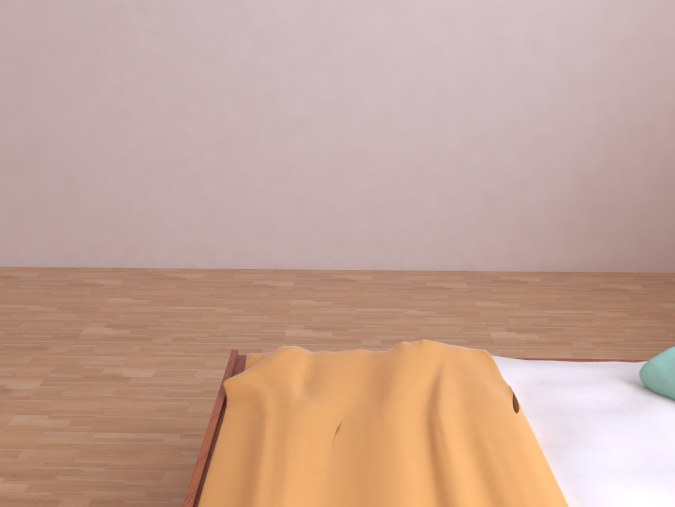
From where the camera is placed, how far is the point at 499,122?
3.93m

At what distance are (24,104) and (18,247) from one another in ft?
2.34

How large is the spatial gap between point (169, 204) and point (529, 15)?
74.9 inches

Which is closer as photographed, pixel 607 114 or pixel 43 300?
pixel 43 300

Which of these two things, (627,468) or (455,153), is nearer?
(627,468)

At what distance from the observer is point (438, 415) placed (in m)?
1.89

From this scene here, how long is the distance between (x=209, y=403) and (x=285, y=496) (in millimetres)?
1159

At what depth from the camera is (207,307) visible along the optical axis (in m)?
3.58

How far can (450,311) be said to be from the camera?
11.7ft

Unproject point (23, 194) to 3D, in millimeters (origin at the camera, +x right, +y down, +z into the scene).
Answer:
(-1535, -289, 4023)

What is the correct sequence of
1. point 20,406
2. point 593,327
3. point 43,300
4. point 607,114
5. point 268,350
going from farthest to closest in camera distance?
point 607,114, point 43,300, point 593,327, point 268,350, point 20,406

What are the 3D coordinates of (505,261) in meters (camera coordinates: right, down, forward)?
(0.83, 0.04, 4.12)

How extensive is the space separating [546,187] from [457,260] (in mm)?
547

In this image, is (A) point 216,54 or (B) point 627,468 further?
(A) point 216,54

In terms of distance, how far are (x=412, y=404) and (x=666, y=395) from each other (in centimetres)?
63

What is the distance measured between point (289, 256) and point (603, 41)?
177 cm

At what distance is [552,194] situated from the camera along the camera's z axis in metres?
4.02

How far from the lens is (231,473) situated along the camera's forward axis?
171cm

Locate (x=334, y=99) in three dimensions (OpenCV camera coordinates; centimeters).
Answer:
(-1, -72, 390)

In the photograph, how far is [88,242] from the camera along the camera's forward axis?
4090mm

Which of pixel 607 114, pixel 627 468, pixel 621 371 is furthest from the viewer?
pixel 607 114

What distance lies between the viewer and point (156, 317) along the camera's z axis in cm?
346

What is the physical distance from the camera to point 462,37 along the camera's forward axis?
150 inches
